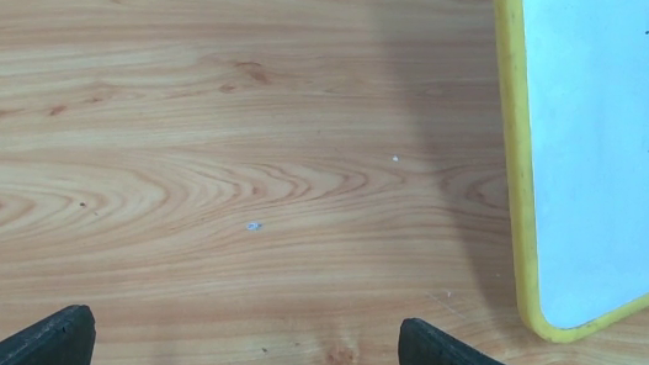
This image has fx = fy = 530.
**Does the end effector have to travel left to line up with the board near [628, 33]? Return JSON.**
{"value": false}

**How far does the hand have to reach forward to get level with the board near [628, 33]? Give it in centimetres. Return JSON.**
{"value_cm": 6.9}

